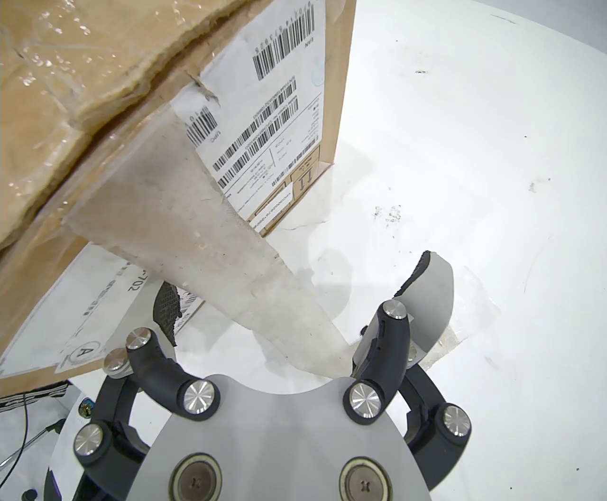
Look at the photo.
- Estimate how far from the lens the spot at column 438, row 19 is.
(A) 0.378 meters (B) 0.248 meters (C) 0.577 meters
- B
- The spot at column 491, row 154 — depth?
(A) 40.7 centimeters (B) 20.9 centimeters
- B
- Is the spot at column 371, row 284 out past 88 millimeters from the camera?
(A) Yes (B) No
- A
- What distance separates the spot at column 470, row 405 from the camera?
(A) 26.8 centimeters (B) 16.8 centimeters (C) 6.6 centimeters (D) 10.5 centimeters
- B
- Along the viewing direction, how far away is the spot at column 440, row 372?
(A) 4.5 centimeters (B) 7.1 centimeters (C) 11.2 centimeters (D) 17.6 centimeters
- D
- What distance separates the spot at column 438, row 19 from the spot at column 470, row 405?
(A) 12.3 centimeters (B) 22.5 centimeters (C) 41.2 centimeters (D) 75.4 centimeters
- C
